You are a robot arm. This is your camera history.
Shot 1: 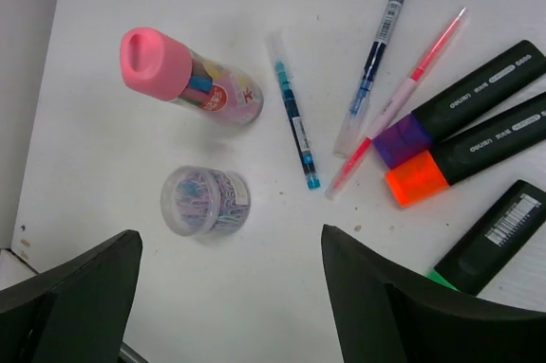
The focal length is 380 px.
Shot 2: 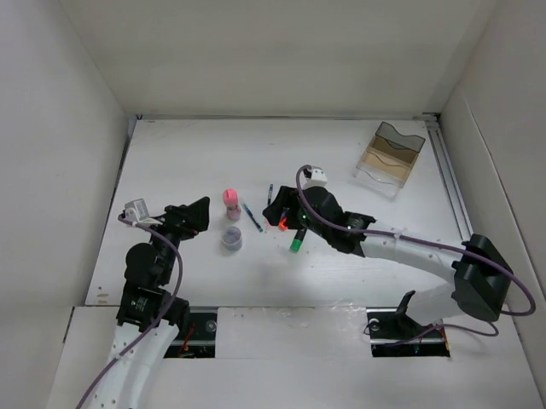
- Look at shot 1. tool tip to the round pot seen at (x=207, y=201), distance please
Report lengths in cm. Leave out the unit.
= 15.8
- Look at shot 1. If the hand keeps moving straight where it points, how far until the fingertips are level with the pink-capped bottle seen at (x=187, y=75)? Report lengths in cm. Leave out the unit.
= 14.0
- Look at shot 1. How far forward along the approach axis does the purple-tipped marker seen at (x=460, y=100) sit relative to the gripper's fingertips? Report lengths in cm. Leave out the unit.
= 10.8
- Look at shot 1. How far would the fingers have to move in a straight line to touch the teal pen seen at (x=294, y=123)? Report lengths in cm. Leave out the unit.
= 17.7
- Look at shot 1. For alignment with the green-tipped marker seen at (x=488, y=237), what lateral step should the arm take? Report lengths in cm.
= right by 14.9
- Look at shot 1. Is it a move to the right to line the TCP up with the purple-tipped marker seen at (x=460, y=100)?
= yes
